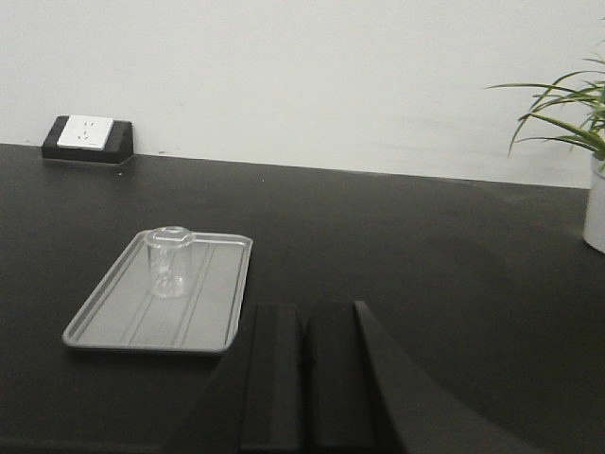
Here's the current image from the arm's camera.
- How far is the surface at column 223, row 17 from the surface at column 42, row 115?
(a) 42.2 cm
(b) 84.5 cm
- (a)
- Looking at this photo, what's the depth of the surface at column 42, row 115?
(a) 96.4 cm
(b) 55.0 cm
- (a)
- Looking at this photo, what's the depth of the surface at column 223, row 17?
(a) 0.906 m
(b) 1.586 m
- (a)
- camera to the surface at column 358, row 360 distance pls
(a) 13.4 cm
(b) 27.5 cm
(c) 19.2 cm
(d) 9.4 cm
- (d)
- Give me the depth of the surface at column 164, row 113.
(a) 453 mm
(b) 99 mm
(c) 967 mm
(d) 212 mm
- (c)
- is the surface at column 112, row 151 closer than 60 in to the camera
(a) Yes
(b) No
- (a)
